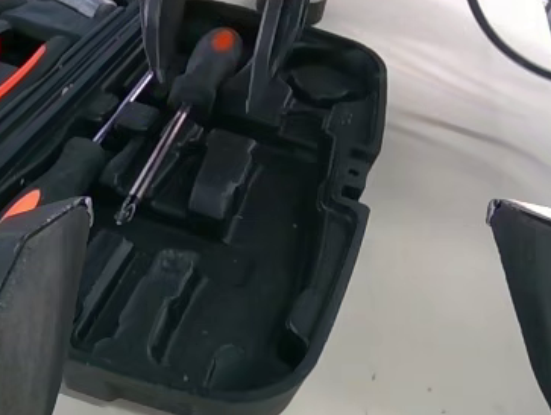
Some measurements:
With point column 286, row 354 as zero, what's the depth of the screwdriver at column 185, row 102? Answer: 67mm.
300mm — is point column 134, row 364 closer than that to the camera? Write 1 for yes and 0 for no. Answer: 1
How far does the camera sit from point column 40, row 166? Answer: 231mm.
